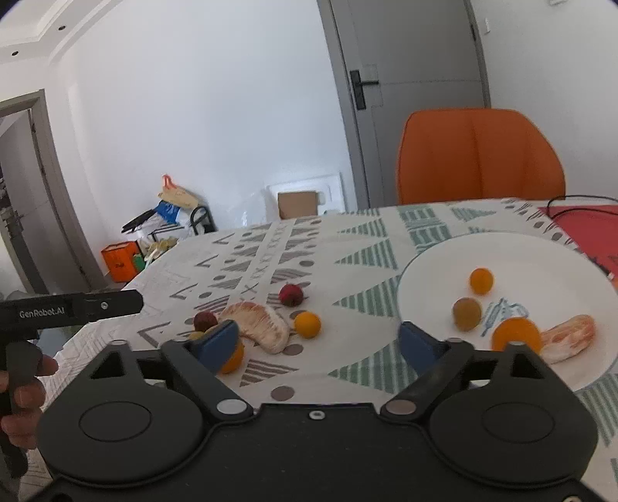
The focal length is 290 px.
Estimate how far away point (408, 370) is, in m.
0.193
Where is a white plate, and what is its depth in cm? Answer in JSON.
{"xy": [541, 277], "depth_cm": 21.8}
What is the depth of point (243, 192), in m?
1.772
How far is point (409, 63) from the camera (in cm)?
125.6
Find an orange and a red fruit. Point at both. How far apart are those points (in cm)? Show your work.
Orange: at (518, 328), depth ≈ 15.3 cm
Red fruit: at (290, 295), depth ≈ 28.6 cm
Difference across the image ≈ 16.0 cm
Depth difference = 28.6 - 15.3 = 13.3 cm
Straight-line distance = √(difference across the image² + depth difference²) = √(16.0² + 13.3²) = 20.8 cm
